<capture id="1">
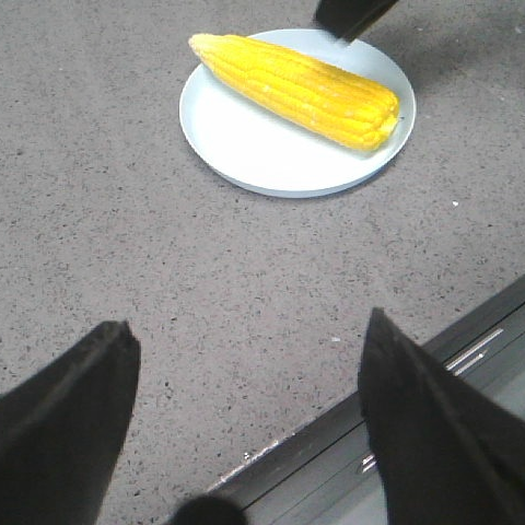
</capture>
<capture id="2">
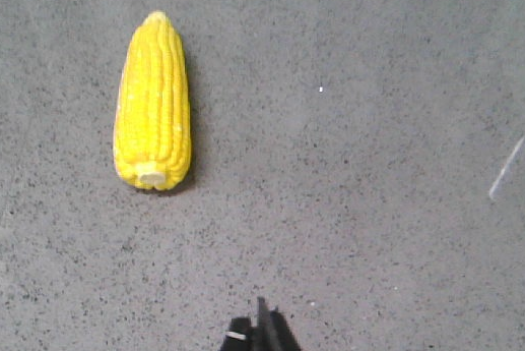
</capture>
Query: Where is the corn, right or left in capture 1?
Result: right
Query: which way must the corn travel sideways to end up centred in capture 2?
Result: right
